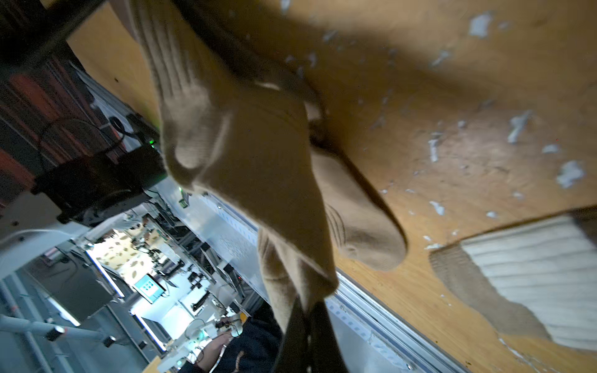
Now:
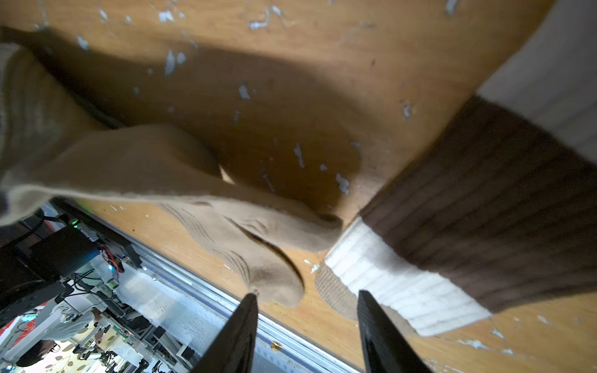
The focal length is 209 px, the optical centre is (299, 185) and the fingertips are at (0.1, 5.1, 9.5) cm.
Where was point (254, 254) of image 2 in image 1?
[359, 216]
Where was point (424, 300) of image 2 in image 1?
[593, 317]
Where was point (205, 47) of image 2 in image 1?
out of view
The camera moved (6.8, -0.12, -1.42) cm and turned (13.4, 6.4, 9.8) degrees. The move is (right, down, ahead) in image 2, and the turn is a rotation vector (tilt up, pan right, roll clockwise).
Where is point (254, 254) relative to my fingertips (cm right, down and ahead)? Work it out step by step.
Match in image 1: (359, 216)
Lens distortion: small
Corrected for the turn = (359, 216) rotated by (-13.4, -6.4, -9.8) degrees = (346, 258)
Parallax in x = 346 - 254 = 92 px
Pixels from centre = 346 - 299 = 47 px
Depth = (focal length * move right - pixels from centre * move ahead) / parallax = (209 * 6.8 - 47 * (-1.42)) / 92 = (1421.2 - (-66.74)) / 92 = 1487.94 / 92 = 16.2 cm
Right of the camera ≈ -3.5 cm
Down from the camera ≈ 5.0 cm
Offset = (right, down, depth) - fingertips = (-3.5, 5.0, 16.2) - (0.1, 5.1, 9.5) = (-3.6, -0.1, 6.7) cm
Would closing now pinch that exact spot? no
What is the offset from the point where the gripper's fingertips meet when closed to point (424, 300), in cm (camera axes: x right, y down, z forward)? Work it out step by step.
Match in image 1: (593, 317)
Lens distortion: small
Corrected for the turn = (593, 317) rotated by (-13.4, -6.4, -9.8) degrees = (589, 315)
Parallax in x = 589 - 424 = 165 px
Pixels from centre = 589 - 299 = 290 px
Depth = (focal length * move right - pixels from centre * move ahead) / parallax = (209 * 6.8 - 290 * (-1.42)) / 165 = (1421.2 - (-411.8)) / 165 = 1833 / 165 = 11.1 cm
Right of the camera ≈ 6.7 cm
Down from the camera ≈ 5.7 cm
Offset = (right, down, depth) - fingertips = (6.7, 5.7, 11.1) - (0.1, 5.1, 9.5) = (6.6, 0.6, 1.6) cm
Would closing now pinch that exact spot? no
